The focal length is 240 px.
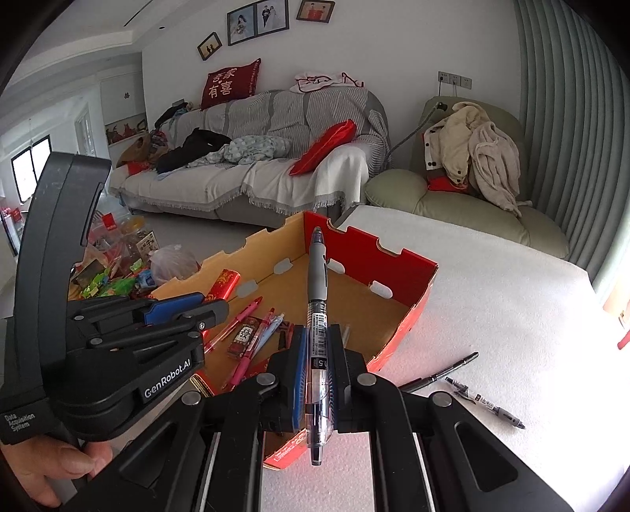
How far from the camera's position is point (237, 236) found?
57.52 inches

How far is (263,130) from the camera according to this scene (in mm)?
1596

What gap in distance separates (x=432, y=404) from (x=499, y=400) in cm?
26.8

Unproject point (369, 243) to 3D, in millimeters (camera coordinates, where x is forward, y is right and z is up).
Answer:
(342, 75, 38)

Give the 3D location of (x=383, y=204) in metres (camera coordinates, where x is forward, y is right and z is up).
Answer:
(0.912, 0.260, 0.257)

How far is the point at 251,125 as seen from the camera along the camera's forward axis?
5.318 ft

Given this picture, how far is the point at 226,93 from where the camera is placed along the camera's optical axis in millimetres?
1608

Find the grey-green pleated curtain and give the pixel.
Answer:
[570, 117]

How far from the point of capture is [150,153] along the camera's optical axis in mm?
1905

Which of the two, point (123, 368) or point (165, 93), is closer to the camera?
point (123, 368)

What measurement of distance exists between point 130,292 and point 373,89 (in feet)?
6.15

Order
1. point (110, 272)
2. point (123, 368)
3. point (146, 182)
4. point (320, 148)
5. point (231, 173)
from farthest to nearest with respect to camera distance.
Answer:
1. point (146, 182)
2. point (231, 173)
3. point (320, 148)
4. point (110, 272)
5. point (123, 368)

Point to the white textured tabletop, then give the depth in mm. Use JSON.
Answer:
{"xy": [491, 284], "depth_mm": 373}

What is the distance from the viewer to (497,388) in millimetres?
221

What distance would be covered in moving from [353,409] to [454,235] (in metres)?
0.56

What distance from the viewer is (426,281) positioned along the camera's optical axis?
0.987 feet

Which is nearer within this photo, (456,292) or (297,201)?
(456,292)

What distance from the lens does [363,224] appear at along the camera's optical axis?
0.55m

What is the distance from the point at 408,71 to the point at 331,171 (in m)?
1.18
